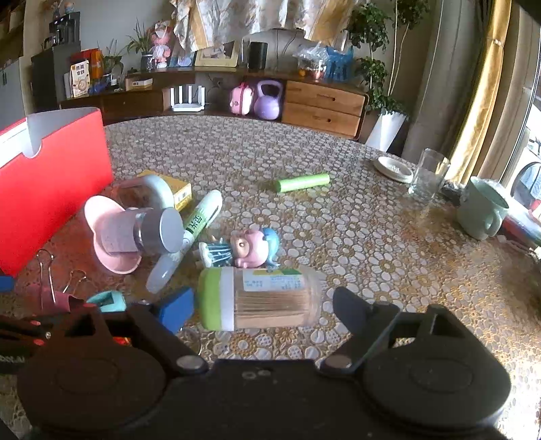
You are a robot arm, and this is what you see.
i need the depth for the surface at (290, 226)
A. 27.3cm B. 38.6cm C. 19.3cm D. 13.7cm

A. 27.3cm

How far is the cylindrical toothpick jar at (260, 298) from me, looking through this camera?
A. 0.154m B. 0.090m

A. 0.154m

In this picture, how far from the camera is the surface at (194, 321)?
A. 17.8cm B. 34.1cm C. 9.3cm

A. 17.8cm

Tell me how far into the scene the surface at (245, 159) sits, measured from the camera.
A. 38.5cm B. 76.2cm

A. 38.5cm

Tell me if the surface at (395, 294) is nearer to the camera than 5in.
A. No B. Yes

A. No

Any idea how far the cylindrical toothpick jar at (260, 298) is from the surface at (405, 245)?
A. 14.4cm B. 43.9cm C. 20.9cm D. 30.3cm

C. 20.9cm

